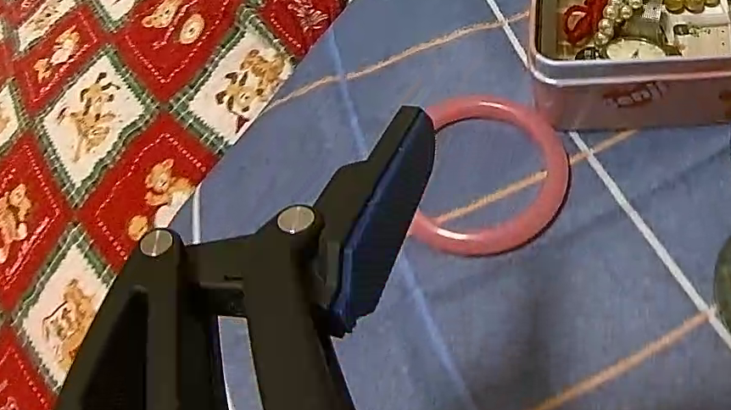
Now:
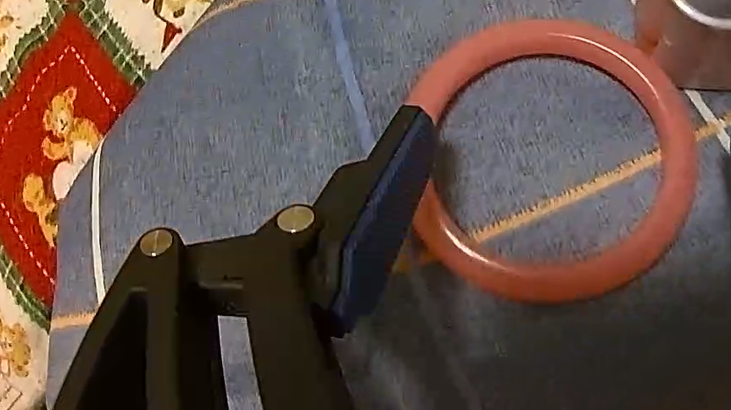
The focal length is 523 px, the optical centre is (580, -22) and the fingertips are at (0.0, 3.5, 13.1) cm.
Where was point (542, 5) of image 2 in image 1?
[477, 86]
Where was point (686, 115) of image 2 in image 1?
[563, 147]
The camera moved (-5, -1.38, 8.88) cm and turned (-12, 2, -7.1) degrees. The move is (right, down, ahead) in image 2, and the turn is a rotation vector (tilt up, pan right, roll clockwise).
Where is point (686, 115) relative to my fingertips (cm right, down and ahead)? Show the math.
Same point in image 1: (563, 147)
Lens distortion: small
With the camera's turn undone = (563, 147) rotated by (12, -2, 7.1) degrees = (532, 28)
Parallax in x = 532 - 686 = -154 px
Pixels from centre = 532 - 580 = -48 px
Depth = (focal length * move right - pixels from centre * move ahead) / parallax = (523 * (-5) - (-48) * 8.88) / (-154) = (-2615 - (-426.24)) / (-154) = -2188.76 / (-154) = 14.2 cm
Right of the camera ≈ 3.0 cm
Down from the camera ≈ 3.9 cm
Offset = (right, down, depth) - fingertips = (3.0, 3.9, 14.2) - (0.0, 3.5, 13.1) = (3.0, 0.4, 1.1) cm
Would the fingertips close on that exact spot? maybe
